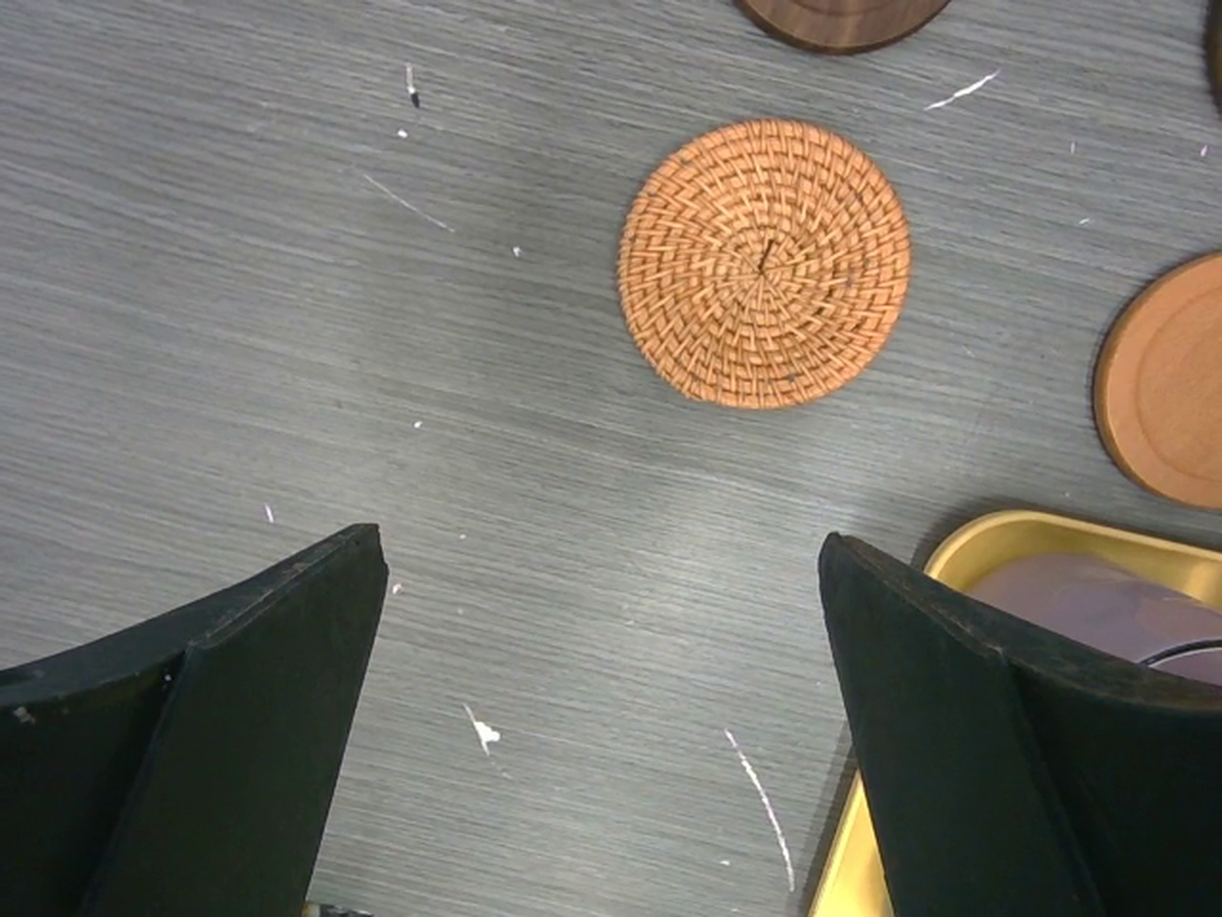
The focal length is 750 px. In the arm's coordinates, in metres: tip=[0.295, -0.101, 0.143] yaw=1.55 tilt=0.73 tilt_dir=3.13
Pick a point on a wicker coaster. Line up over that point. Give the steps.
Wicker coaster: at (766, 237)
Spot straight below the gripper: (608, 455)
Error right in the image ~ 0.053 m
Error up in the image ~ 0.076 m
Image right, in the arm's axes = (cos(yaw), sin(yaw)) = (cos(1.55), sin(1.55)) = (0.021, 1.000)
Image up, in the arm's axes = (-sin(yaw), cos(yaw)) = (-1.000, 0.021)
Move = error right * image right + error up * image up = 0.053 * (0.021, 1.000) + 0.076 * (-1.000, 0.021) = (-0.075, 0.055) m
Goal = tip + move = (0.295, -0.101) + (-0.075, 0.055) = (0.220, -0.046) m
Length of the move = sqrt((-0.075)**2 + 0.055**2) = 0.093 m
Lined up already (within 0.02 m)? 0.093 >= 0.02, so no
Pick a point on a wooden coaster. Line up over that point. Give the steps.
Wooden coaster: at (1159, 362)
Spot straight below the gripper: (608, 455)
Error right in the image ~ 0.191 m
Error up in the image ~ 0.036 m
Image right, in the arm's axes = (cos(yaw), sin(yaw)) = (cos(1.55), sin(1.55)) = (0.021, 1.000)
Image up, in the arm's axes = (-sin(yaw), cos(yaw)) = (-1.000, 0.021)
Move = error right * image right + error up * image up = 0.191 * (0.021, 1.000) + 0.036 * (-1.000, 0.021) = (-0.032, 0.192) m
Goal = tip + move = (0.295, -0.101) + (-0.032, 0.192) = (0.263, 0.091) m
Length of the move = sqrt((-0.032)**2 + 0.192**2) = 0.195 m
Lined up already (within 0.02 m)? 0.195 >= 0.02, so no
